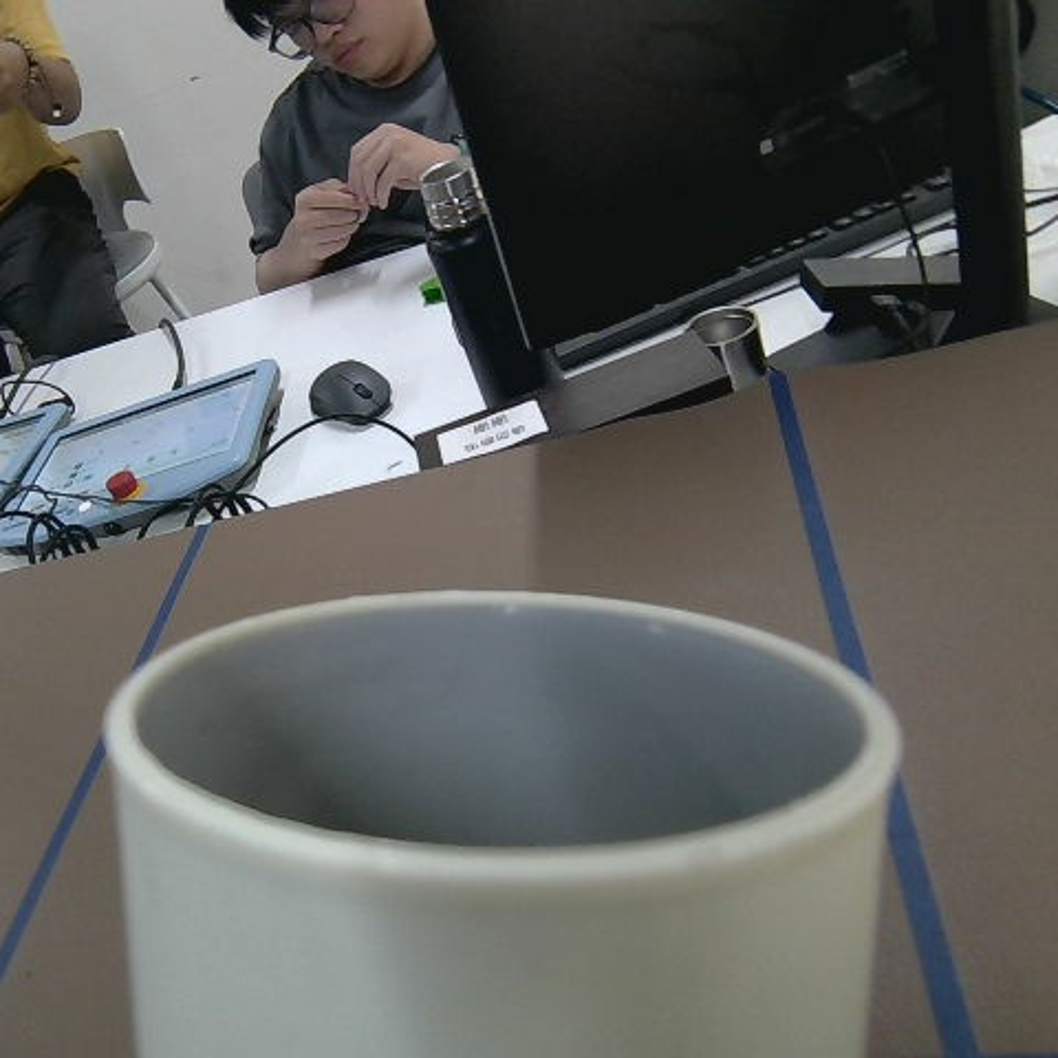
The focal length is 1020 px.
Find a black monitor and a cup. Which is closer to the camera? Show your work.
Black monitor: pixel (660, 142), depth: about 62.0 cm
Cup: pixel (439, 825), depth: about 15.5 cm
Compare the depths: 15.5 < 62.0
Closer: cup
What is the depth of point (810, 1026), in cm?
8.4
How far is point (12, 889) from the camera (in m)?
0.524
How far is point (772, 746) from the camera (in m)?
0.121
